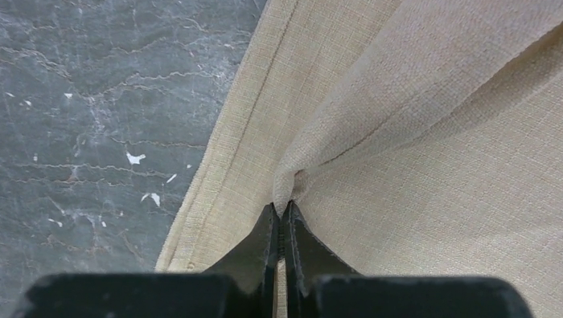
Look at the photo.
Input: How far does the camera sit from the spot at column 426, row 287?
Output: ~3 centimeters.
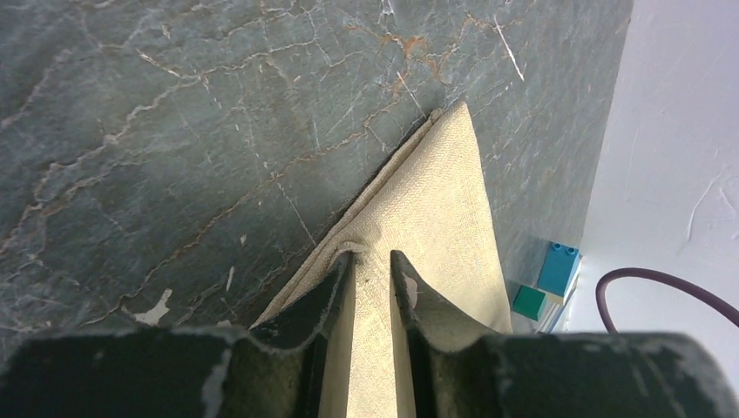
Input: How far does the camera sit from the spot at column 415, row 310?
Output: ~9 centimeters.
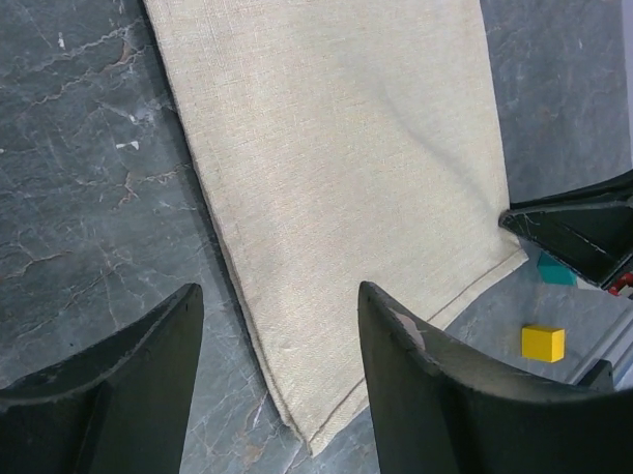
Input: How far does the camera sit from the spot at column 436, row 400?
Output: ~7 centimeters.
